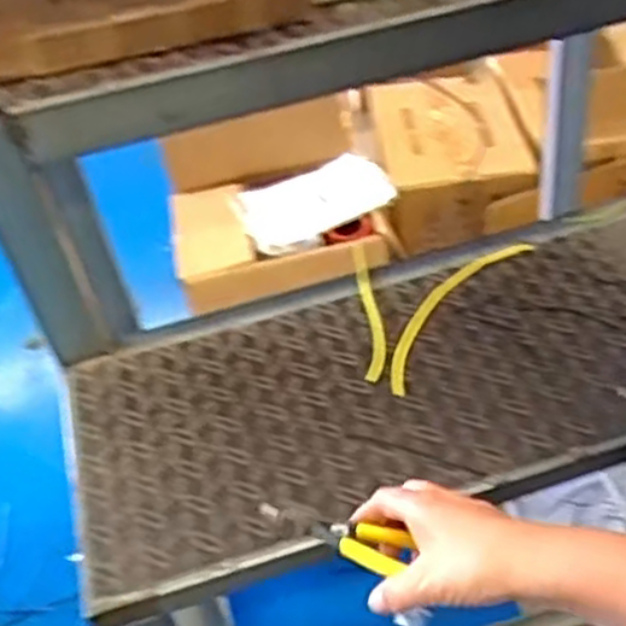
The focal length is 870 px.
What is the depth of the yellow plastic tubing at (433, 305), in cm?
92.1
